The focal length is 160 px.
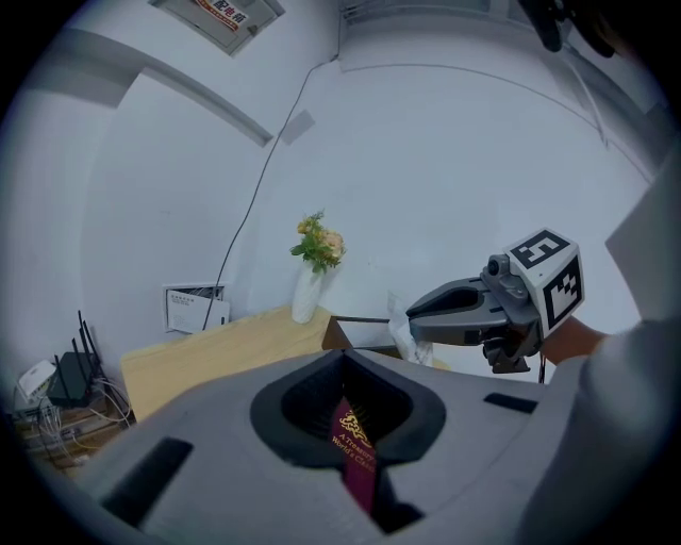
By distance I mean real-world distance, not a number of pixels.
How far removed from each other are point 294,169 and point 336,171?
0.238 metres

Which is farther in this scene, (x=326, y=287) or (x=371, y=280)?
(x=326, y=287)

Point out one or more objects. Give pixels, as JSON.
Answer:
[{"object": "cover", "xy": [356, 448]}]

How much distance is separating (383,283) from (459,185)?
0.427 meters

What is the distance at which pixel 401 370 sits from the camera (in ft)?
0.248

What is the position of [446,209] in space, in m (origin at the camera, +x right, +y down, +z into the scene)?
(0.348, -0.205, 0.449)

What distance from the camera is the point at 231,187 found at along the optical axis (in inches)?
23.16

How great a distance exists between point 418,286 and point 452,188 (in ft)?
1.153

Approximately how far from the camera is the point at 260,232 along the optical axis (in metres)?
0.763

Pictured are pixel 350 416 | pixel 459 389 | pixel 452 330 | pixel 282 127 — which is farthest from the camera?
pixel 282 127

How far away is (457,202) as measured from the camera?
17.03 inches

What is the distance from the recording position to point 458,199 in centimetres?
43.1

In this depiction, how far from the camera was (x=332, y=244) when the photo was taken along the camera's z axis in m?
0.450

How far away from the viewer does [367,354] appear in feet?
0.330

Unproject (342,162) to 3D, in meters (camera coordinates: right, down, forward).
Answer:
(0.010, -0.455, 0.589)

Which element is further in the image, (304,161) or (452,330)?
(304,161)

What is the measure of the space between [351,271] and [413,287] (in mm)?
222

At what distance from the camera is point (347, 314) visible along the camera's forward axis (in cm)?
59.2
